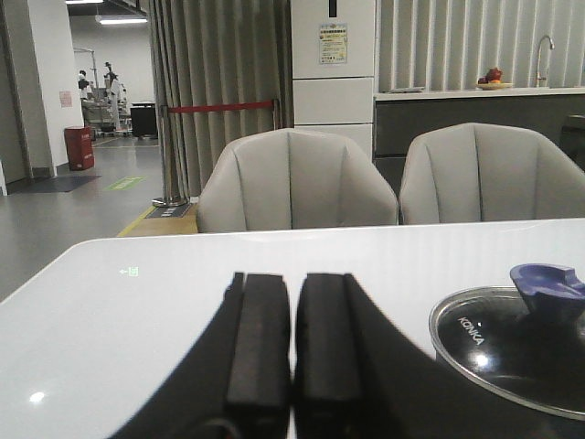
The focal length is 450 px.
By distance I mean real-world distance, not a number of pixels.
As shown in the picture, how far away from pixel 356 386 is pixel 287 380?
12 mm

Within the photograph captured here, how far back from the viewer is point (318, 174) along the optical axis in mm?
1166

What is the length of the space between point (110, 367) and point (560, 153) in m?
1.13

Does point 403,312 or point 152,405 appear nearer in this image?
point 152,405

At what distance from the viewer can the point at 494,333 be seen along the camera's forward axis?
1.083 ft

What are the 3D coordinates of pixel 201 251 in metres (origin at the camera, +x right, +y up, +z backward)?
(-0.162, -0.093, -0.791)

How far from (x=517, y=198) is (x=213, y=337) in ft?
4.05

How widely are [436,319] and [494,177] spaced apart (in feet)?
3.06

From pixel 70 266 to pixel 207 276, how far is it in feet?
0.79

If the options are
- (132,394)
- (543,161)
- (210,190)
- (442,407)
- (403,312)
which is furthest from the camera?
(543,161)

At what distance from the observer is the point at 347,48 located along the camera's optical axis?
3.15 m

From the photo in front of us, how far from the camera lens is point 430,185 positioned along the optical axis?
115.2 cm

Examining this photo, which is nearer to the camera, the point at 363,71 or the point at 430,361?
the point at 430,361

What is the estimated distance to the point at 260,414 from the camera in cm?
6.9

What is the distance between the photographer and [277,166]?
1.17 meters

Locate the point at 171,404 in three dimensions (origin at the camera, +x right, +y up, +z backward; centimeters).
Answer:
(-1.7, -2.9, -6.5)

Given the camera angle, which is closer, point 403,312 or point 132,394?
point 132,394

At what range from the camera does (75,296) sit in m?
0.63

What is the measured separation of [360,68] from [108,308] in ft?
9.45

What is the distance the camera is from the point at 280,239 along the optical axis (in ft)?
2.76

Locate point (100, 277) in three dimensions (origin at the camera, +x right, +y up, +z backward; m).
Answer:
(-0.297, -0.121, -0.695)

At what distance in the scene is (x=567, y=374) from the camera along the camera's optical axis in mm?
288

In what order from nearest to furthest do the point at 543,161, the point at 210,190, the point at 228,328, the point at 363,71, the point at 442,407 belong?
the point at 442,407
the point at 228,328
the point at 210,190
the point at 543,161
the point at 363,71
